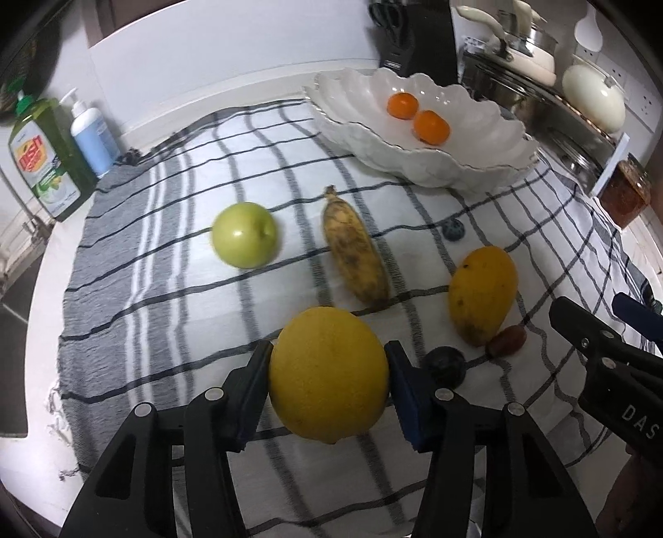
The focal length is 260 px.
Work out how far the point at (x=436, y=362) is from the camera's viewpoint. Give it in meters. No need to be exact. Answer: 0.14m
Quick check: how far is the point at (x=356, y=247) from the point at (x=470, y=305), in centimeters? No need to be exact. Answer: 8cm
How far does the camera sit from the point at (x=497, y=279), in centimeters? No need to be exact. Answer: 14cm
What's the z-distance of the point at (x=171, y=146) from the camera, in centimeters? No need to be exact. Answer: 29cm
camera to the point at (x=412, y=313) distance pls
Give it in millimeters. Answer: 168mm
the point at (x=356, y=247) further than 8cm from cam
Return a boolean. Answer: true
